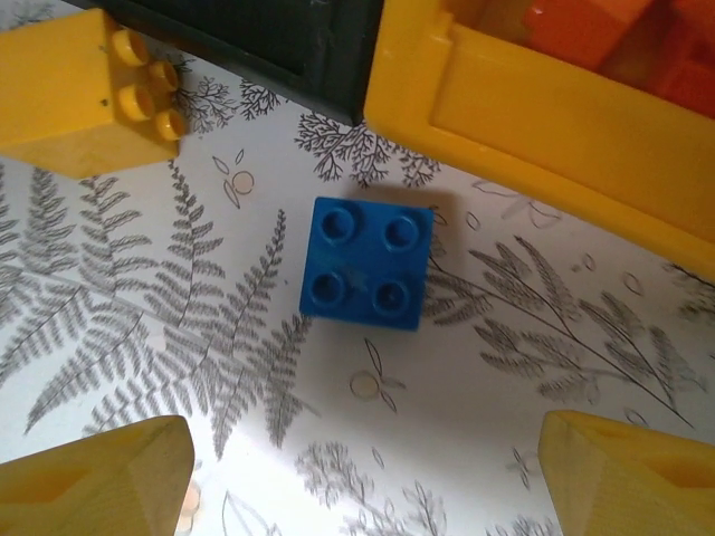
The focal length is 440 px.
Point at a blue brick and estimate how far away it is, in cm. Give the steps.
Location: (369, 248)
Endpoints: (358, 322), (374, 203)
Size in the image = √((374 − 358)² + (322 − 203)²) = 120 px
Actual size ≈ 3.1 cm
Distance from the camera = focal length × actual size / size in the image = 440 × 3.1 / 120 = 11.4 cm
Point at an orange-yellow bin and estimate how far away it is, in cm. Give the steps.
Location: (587, 144)
Endpoints: (526, 193), (580, 69)
Size in the image = √((580 − 526)² + (193 − 69)²) = 135 px
Actual size ≈ 2.7 cm
Distance from the camera = focal length × actual size / size in the image = 440 × 2.7 / 135 = 8.8 cm
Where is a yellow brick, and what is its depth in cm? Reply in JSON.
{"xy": [78, 120], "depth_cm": 11.2}
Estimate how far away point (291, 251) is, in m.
0.135
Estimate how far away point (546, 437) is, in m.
0.092
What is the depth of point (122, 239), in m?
0.143
